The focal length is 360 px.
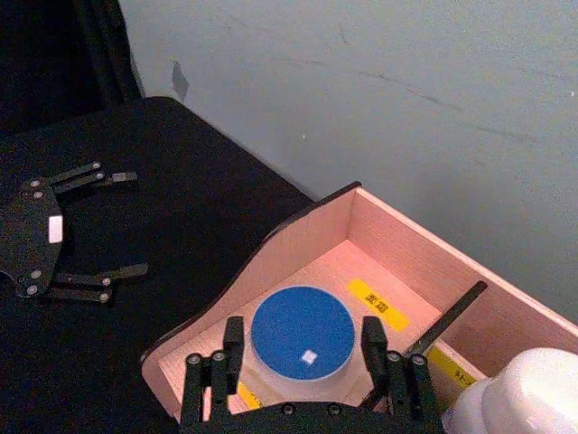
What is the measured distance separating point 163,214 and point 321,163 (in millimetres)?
209

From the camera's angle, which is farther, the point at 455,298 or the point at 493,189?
the point at 493,189

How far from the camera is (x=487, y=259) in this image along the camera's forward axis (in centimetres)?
31.5

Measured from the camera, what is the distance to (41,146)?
1.863 feet

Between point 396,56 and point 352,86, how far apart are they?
0.191ft

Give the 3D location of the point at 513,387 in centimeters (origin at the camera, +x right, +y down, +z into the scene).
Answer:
(7.0, 5.3, 10.9)

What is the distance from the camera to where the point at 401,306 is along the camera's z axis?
25.4cm

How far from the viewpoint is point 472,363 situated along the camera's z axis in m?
0.248

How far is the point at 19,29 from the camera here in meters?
0.645

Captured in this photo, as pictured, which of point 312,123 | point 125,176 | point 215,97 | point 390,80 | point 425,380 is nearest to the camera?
point 425,380

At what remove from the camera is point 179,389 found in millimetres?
211

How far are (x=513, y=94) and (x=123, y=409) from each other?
1.219 feet

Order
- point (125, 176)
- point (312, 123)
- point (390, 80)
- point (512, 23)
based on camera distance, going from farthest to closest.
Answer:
point (312, 123) > point (390, 80) > point (125, 176) > point (512, 23)

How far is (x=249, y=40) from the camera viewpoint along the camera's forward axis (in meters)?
0.438

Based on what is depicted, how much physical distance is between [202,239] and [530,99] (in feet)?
1.109

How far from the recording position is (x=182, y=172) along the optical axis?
51.8 centimetres

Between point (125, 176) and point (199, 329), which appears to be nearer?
point (199, 329)

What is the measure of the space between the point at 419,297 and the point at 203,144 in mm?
430

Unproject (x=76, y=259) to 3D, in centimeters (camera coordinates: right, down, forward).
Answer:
(-23.5, 4.7, 39.4)

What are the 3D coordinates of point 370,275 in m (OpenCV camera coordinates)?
(0.065, 0.045, 0.274)

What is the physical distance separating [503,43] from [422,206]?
0.155 meters

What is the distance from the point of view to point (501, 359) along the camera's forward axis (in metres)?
0.225
